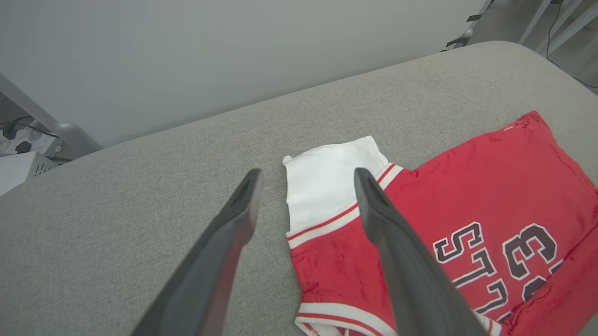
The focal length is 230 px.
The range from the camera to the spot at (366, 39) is 61 cm.
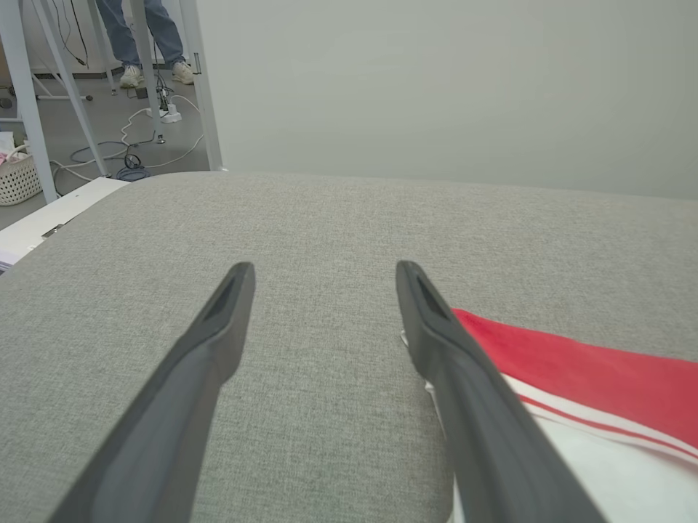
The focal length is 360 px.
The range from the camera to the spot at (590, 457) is 17 cm.
